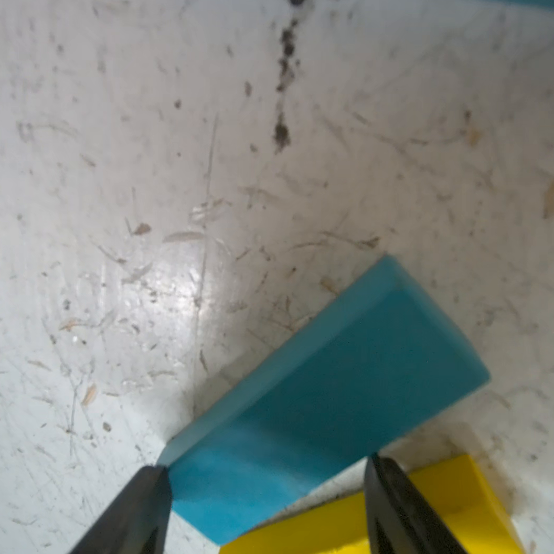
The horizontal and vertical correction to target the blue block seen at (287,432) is 0.3 inches to the right and 0.7 inches up.
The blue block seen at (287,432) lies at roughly 3.5 inches from the camera.
